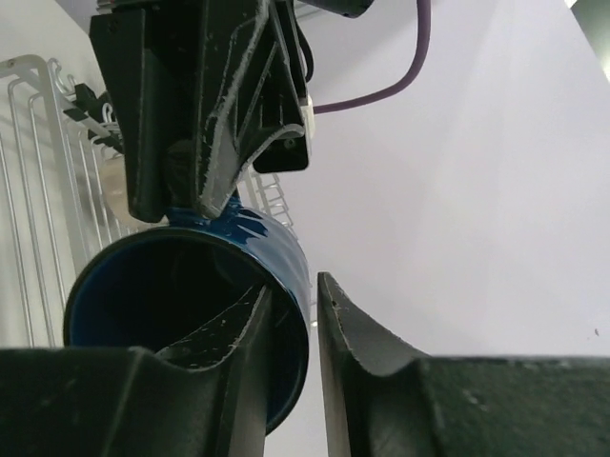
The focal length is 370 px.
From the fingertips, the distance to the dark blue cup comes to 0.07 m.
